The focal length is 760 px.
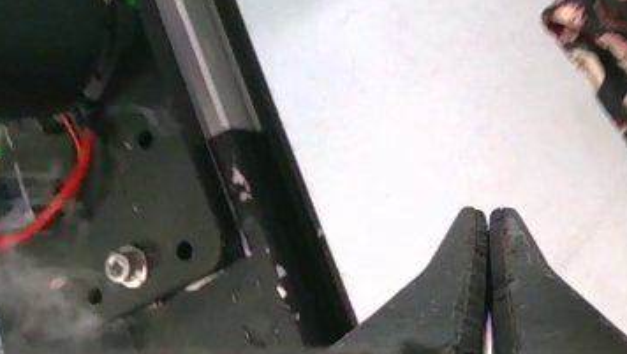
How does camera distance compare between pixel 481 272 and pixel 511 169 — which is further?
pixel 511 169

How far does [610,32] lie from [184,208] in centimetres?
15.2

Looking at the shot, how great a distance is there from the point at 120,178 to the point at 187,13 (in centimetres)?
6.0

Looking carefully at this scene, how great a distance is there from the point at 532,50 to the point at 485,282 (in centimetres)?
13.0

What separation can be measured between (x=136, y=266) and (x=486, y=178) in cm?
12.3

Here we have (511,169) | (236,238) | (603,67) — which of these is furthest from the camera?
(236,238)

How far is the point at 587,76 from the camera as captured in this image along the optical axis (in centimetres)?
20.2

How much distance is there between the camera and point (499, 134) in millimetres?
221

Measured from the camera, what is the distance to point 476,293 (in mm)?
98

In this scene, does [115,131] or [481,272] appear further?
[115,131]

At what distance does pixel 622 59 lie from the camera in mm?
169

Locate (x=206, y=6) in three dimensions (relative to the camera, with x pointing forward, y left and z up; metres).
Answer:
(0.273, 0.035, 0.059)

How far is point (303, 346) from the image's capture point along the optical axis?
250 millimetres

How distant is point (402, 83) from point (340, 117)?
0.024 m

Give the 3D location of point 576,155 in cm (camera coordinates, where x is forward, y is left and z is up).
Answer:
(20.9, -7.5, 0.6)

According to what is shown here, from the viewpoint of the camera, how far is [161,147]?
0.269m

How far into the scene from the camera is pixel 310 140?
252mm

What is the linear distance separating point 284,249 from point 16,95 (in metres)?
0.094

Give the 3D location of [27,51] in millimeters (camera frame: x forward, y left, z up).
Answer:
(249, 83, 38)

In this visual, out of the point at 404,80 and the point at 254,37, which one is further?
the point at 254,37

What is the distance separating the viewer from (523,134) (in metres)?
0.217

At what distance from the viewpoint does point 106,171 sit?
0.920ft

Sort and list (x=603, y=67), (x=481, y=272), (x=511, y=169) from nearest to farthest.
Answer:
(x=481, y=272) < (x=603, y=67) < (x=511, y=169)
